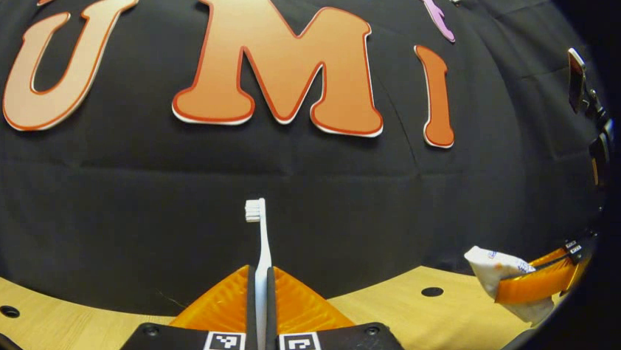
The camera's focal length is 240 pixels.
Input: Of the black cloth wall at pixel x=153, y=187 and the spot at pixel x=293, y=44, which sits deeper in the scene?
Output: spot at pixel x=293, y=44
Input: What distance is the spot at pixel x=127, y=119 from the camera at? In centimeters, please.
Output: 25.0
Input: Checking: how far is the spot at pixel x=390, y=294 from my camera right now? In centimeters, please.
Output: 47.6
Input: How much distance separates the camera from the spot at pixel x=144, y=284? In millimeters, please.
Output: 274
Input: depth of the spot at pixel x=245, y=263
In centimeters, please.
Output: 35.5
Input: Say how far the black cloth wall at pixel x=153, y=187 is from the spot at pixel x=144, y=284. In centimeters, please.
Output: 19.1
